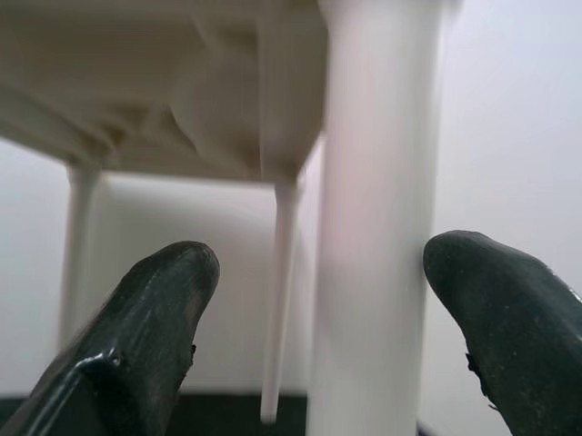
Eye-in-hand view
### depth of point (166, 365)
approx. 2.7 in

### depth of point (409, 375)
approx. 4.1 in

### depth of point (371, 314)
approx. 3.9 in

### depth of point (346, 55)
approx. 3.8 in

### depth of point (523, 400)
approx. 2.5 in

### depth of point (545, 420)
approx. 2.4 in

